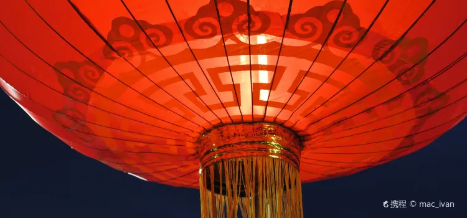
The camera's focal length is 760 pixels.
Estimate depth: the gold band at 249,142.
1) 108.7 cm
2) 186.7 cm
2) 186.7 cm
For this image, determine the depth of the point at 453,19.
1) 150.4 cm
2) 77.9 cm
1) 150.4 cm
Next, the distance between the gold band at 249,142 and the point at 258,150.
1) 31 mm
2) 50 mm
1) 31 mm
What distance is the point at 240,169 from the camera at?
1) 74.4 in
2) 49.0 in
1) 74.4 in
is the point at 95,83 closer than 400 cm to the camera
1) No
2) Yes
2) Yes
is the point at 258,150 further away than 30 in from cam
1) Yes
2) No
1) Yes
